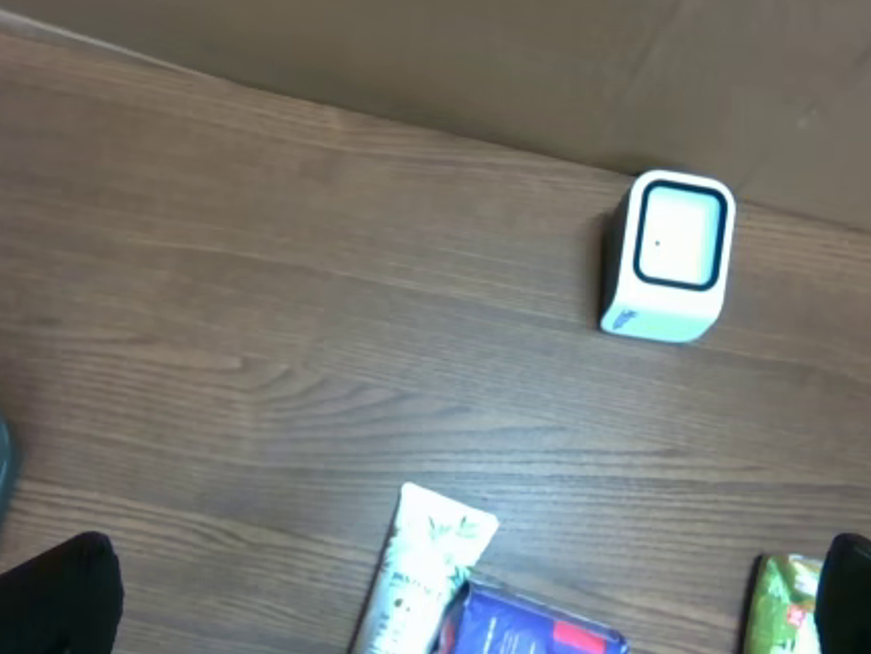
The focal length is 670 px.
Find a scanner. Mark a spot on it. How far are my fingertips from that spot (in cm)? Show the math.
Where the fingertips would meet: pixel (451, 569), depth ≈ 9.5 cm
Scanner: pixel (671, 257), depth ≈ 53.6 cm
Forward = object depth - fingertip depth = 53.6 - 9.5 = 44.1 cm
Right of the fingertips ≈ 17.3 cm
Down from the fingertips ≈ -9.6 cm
Total distance = sqrt(forward^2 + right^2 + down^2) = sqrt(44.1^2 + 17.3^2 + (-9.6)^2) = 48.3 cm
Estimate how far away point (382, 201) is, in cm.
59.8
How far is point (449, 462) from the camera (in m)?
0.530
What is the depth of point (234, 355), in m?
0.534
